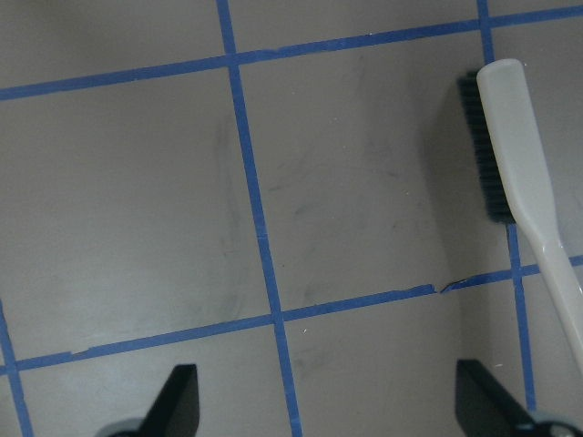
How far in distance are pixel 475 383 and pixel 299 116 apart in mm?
293

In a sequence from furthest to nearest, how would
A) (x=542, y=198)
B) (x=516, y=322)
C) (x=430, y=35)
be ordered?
(x=516, y=322)
(x=430, y=35)
(x=542, y=198)

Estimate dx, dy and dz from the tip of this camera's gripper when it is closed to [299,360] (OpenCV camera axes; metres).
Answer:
(-0.006, 0.075, 0.241)

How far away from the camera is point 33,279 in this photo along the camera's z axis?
1.227 ft

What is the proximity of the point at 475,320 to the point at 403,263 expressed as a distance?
3.71 inches

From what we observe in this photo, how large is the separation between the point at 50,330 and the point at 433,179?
1.233ft

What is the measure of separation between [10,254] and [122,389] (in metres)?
0.16

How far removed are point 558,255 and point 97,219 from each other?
1.299 ft

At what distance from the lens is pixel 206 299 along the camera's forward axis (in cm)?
38.8

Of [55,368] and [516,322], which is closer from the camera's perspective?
[55,368]

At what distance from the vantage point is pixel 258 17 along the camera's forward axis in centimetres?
36.9

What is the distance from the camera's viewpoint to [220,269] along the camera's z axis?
1.270 ft

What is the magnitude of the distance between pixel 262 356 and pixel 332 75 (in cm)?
26.7

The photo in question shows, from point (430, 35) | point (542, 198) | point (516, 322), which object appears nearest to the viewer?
point (542, 198)

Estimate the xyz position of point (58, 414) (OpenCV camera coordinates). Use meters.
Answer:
(-0.215, 0.179, 0.387)

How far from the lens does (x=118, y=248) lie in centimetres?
37.8

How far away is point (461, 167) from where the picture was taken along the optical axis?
15.60 inches

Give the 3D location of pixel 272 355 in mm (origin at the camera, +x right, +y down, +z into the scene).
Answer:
(-19, 128, 399)

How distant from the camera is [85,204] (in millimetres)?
371

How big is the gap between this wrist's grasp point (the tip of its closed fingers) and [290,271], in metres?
0.23

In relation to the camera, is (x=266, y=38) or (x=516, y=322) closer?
(x=266, y=38)

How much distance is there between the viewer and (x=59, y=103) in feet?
1.19

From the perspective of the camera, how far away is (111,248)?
377 mm

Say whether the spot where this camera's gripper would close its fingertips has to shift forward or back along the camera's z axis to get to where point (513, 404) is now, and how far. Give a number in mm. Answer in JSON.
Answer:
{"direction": "back", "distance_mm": 46}

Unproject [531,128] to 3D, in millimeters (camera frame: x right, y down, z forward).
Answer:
(196, -75, 346)

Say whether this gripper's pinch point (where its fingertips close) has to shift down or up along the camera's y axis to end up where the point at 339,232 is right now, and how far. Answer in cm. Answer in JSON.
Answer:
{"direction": "up", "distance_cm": 4.6}
